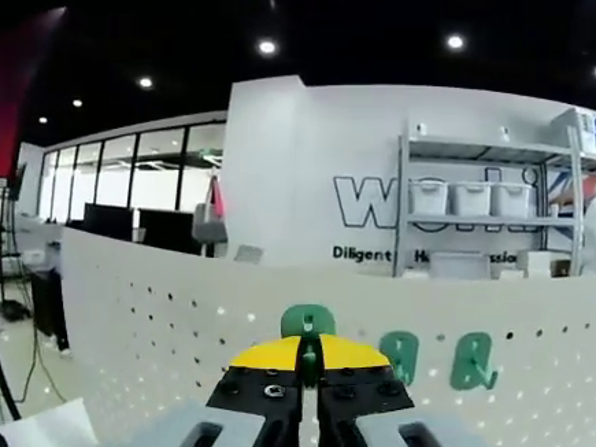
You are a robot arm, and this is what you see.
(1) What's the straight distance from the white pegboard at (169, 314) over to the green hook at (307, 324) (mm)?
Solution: roughly 150 mm
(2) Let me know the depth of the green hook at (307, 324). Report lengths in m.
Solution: roughly 0.128 m
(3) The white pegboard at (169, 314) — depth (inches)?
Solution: roughly 8.7 in
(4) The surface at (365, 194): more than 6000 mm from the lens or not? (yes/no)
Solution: no
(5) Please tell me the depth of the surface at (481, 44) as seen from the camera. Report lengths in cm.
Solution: roughly 188.6 cm
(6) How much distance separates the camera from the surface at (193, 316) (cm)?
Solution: roughly 21.3 cm
